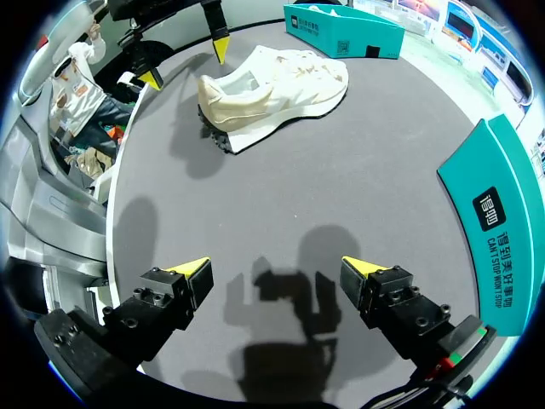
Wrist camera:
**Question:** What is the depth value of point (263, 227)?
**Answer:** 222 mm

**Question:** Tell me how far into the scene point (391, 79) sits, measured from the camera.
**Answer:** 326 mm

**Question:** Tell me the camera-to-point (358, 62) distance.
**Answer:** 366 mm

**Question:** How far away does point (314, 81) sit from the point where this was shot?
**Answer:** 236 mm

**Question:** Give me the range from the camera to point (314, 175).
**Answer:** 242 mm

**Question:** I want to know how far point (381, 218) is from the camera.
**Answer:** 205 mm

